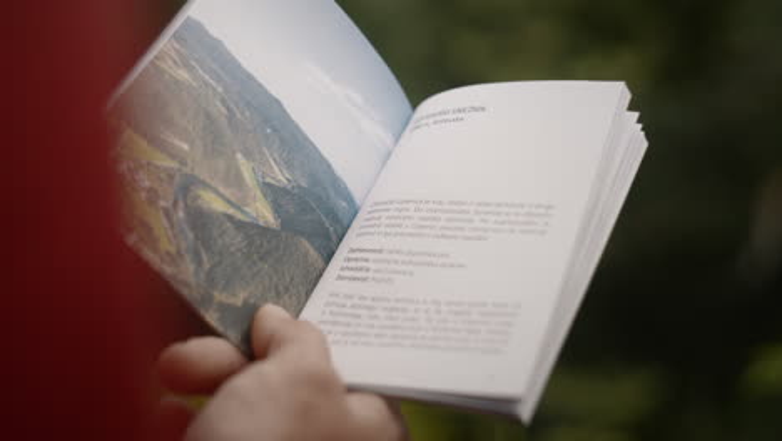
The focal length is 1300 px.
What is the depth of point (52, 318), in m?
0.407
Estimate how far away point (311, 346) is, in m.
0.567
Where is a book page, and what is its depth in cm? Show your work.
Position in the image: (467, 239)
Edge pixels: (370, 386), (570, 82)
Apparent size = sqrt((570 - 370)^2 + (386 - 82)^2) = 364 px
True size: about 17.5 cm
Depth = focal length * true size / apparent size = 1300 * 17.5 / 364 = 62.5 cm
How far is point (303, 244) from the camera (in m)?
0.639
